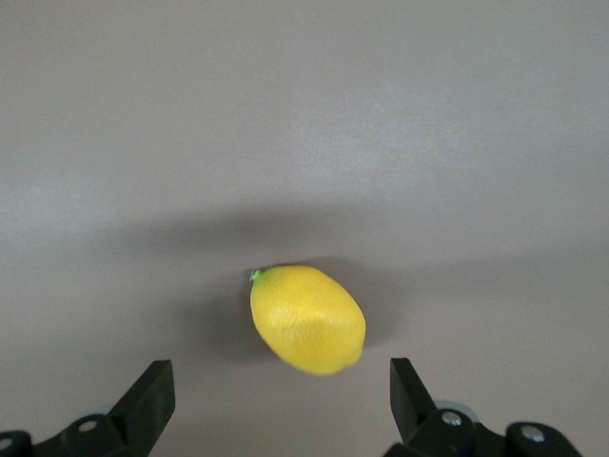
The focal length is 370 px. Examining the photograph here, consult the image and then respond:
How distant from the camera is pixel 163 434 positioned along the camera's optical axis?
30.9cm

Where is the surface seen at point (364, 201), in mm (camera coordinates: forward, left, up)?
(279, -44, 22)

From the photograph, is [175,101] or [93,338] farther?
[93,338]

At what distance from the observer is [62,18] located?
271 mm

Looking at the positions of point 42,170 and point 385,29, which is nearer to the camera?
point 385,29

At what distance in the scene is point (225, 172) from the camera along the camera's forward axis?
0.920 feet

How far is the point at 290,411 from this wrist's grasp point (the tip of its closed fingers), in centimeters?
16.5

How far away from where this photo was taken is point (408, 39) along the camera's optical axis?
264 millimetres

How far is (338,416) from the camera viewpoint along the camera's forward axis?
30.1cm

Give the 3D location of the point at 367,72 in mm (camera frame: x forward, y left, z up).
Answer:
(268, -44, 115)

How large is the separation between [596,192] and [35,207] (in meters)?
0.431

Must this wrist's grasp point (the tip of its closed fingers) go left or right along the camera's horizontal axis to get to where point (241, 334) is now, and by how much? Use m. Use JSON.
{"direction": "left", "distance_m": 0.042}

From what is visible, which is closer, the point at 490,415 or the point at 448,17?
the point at 448,17

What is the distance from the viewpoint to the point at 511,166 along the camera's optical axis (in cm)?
27.1

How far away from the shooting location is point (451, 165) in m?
0.273

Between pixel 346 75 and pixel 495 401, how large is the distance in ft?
0.919

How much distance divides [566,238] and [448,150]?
0.369 ft

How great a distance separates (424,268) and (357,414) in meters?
0.133

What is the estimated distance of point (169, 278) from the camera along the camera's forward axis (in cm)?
29.2

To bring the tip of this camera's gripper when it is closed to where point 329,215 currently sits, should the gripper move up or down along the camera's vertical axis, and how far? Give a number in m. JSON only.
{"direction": "up", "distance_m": 0.071}

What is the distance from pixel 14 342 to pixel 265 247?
0.746ft

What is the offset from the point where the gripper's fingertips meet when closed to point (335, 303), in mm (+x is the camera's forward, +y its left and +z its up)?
(83, -30, 11)

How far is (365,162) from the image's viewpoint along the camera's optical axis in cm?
27.5

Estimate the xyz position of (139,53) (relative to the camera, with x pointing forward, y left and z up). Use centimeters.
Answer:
(27.2, 12.5, 13.1)

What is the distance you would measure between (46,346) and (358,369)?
0.259 m
